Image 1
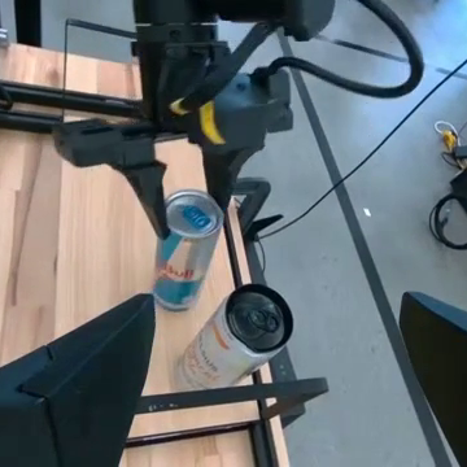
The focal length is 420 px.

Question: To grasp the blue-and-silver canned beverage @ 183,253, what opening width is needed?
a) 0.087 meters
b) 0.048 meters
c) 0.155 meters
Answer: b

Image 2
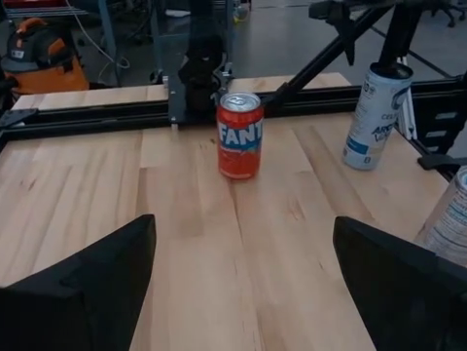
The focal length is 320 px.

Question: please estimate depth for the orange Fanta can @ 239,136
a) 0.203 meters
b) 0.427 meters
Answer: b

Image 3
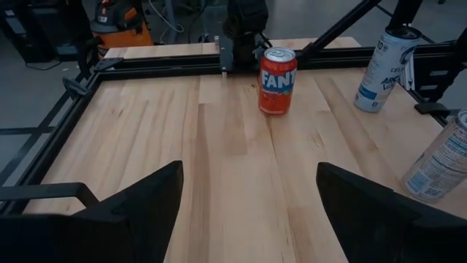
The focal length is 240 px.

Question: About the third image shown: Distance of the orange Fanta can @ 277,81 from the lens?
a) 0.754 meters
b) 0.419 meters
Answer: b

